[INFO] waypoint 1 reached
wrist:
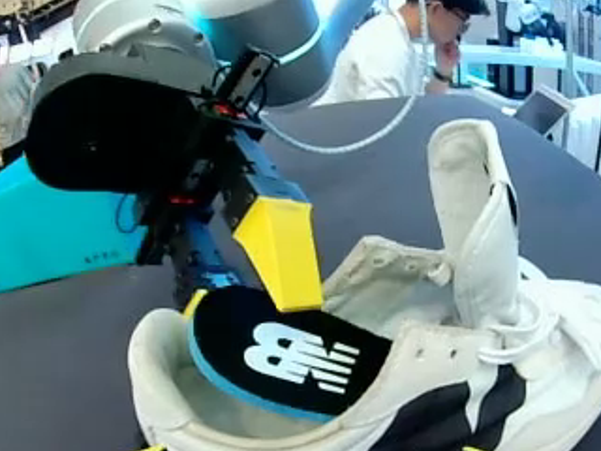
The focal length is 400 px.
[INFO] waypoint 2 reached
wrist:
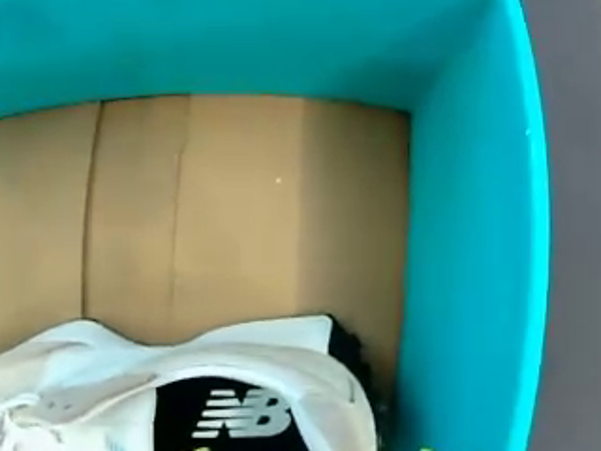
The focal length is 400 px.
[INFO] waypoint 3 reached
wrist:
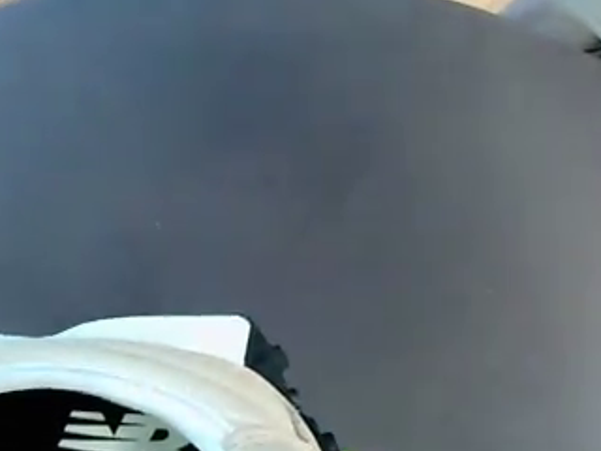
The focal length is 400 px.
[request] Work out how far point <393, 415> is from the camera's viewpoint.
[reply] About 0.301 metres.
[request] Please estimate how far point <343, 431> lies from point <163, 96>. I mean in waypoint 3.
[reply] About 0.313 metres.
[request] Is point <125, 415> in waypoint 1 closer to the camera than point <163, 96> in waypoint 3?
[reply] Yes.
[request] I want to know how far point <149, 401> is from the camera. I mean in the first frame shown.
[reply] About 0.132 metres.
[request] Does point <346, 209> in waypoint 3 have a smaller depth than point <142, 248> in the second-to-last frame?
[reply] No.
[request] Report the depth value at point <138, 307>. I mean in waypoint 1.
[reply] About 0.361 metres.
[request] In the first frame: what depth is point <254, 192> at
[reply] About 0.151 metres.
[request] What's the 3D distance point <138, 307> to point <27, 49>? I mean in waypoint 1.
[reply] About 8.801 metres.
